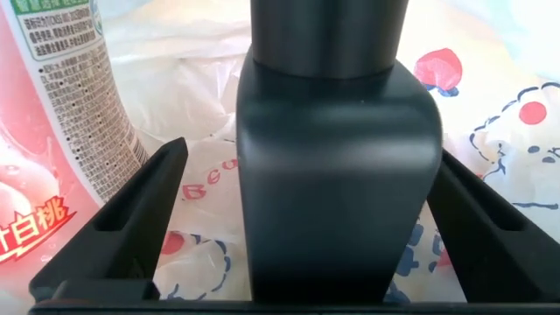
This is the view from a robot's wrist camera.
which is deeper the bag seen at <516, 166> or the pink bottle seen at <52, 157>
[A] the bag [B] the pink bottle
[A]
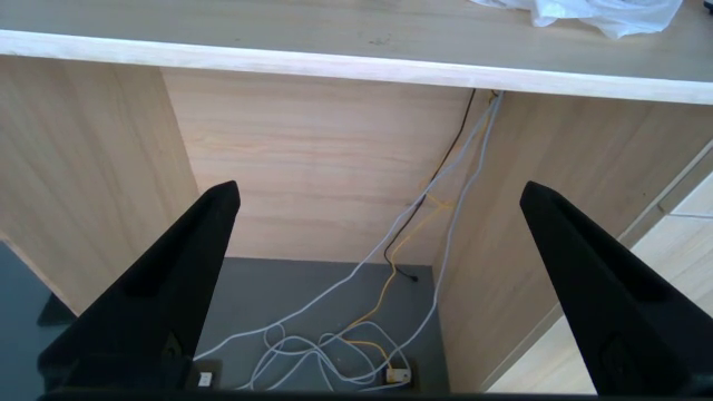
which is deeper the spot at pixel <689, 26> or the spot at pixel <635, 71>
[A] the spot at pixel <689, 26> [B] the spot at pixel <635, 71>
[A]
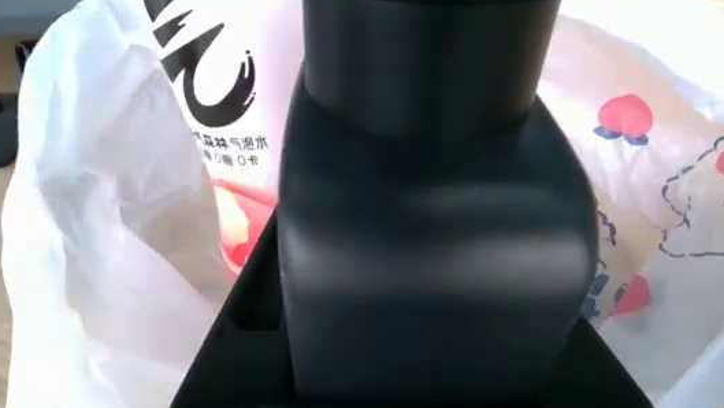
which is deeper the bag seen at <93, 240> or the spot at pixel <160, 236>
[A] the bag seen at <93, 240> [B] the spot at pixel <160, 236>
[B]
